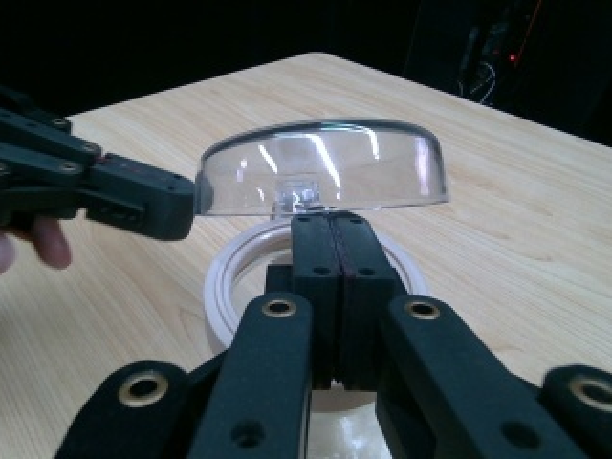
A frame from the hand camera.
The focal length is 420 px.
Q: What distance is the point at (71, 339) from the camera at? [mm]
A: It's 230 mm away.
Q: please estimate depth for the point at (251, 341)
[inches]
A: Roughly 2.5 in.
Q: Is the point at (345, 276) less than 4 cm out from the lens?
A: no
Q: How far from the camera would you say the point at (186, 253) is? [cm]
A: About 29.0 cm.
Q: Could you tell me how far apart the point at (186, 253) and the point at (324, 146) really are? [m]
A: Looks like 0.215 m.
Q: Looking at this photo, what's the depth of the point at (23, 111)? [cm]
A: Maybe 15.8 cm.
